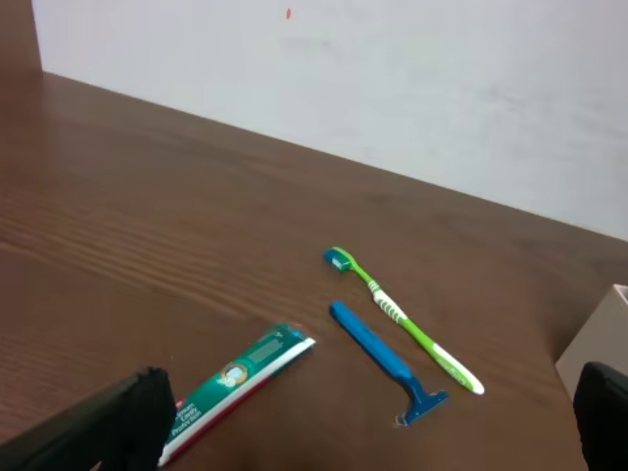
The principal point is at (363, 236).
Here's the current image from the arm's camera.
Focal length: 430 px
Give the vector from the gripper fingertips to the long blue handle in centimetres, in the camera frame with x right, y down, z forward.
2.0, 5.6, 20.4
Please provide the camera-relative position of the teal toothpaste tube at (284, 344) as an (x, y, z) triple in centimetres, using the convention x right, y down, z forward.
-5.6, 7.5, 29.5
